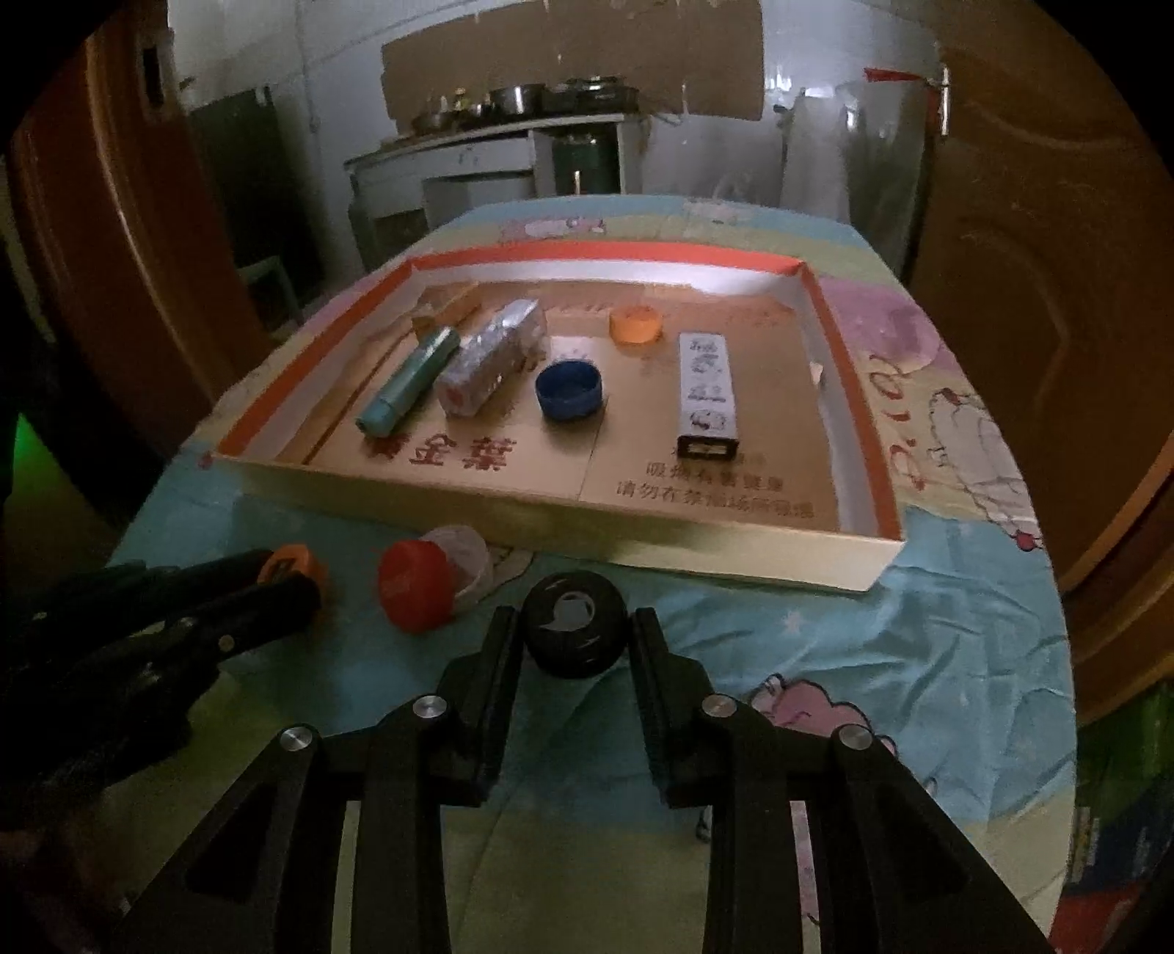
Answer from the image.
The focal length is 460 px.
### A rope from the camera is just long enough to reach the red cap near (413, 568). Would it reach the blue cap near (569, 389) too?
no

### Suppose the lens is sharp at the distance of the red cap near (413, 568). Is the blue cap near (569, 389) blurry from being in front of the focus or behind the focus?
behind the focus

